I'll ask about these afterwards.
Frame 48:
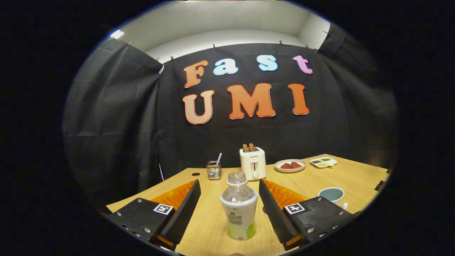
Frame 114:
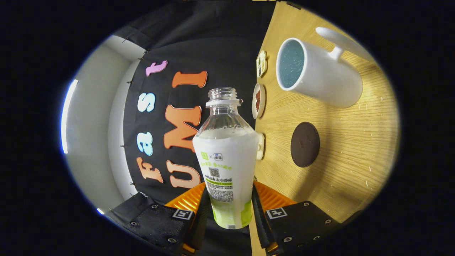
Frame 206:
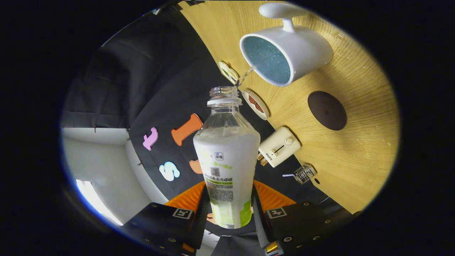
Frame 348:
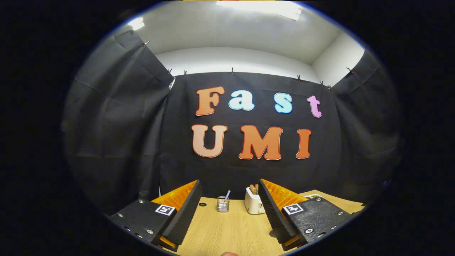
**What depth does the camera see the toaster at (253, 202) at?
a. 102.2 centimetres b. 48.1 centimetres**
b. 48.1 centimetres

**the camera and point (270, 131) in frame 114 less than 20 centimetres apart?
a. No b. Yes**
a. No

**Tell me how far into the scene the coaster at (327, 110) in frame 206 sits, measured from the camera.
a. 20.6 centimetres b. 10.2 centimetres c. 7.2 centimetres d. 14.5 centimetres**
d. 14.5 centimetres

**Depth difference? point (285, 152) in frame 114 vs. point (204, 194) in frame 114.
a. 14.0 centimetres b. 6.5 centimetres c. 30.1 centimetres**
a. 14.0 centimetres

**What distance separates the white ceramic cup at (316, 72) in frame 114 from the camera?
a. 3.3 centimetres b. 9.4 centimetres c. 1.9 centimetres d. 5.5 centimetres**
d. 5.5 centimetres

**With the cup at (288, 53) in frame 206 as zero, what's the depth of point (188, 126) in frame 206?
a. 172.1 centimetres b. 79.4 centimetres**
b. 79.4 centimetres

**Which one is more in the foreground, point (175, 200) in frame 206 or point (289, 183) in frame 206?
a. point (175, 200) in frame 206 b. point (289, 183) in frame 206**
a. point (175, 200) in frame 206

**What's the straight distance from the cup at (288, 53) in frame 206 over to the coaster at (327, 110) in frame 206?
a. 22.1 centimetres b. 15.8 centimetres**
b. 15.8 centimetres

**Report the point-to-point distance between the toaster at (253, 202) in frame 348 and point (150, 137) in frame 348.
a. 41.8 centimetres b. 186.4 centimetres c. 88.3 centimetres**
c. 88.3 centimetres

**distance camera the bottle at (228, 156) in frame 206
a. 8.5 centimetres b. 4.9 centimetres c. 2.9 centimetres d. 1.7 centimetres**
a. 8.5 centimetres

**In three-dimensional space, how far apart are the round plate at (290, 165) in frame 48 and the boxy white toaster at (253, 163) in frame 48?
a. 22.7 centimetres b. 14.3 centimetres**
a. 22.7 centimetres

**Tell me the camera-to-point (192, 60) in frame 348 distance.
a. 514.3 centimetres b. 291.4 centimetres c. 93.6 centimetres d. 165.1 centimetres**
d. 165.1 centimetres

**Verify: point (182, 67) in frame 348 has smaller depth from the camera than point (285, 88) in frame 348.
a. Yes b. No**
b. No

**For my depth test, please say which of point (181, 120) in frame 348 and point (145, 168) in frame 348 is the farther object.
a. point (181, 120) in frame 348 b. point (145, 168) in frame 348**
a. point (181, 120) in frame 348

